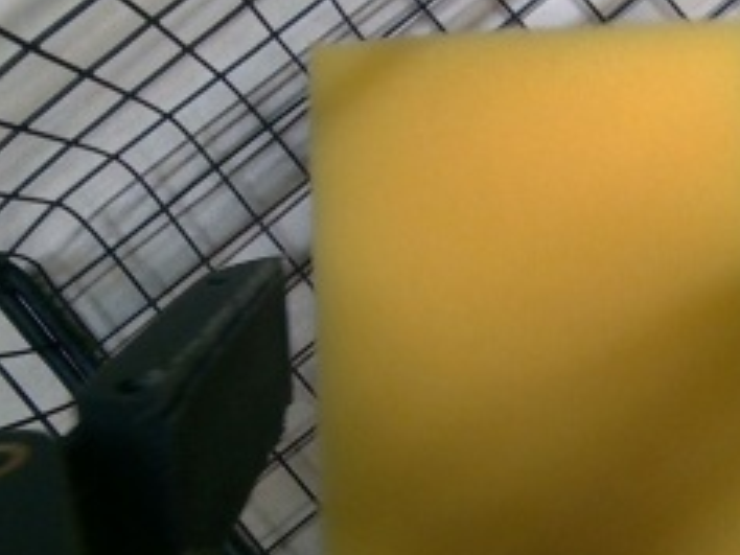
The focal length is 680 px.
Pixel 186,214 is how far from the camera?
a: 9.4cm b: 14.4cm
b
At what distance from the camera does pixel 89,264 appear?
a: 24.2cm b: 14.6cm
b
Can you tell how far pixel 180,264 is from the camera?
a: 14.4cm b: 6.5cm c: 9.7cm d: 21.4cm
a
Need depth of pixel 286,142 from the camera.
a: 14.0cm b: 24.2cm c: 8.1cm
a
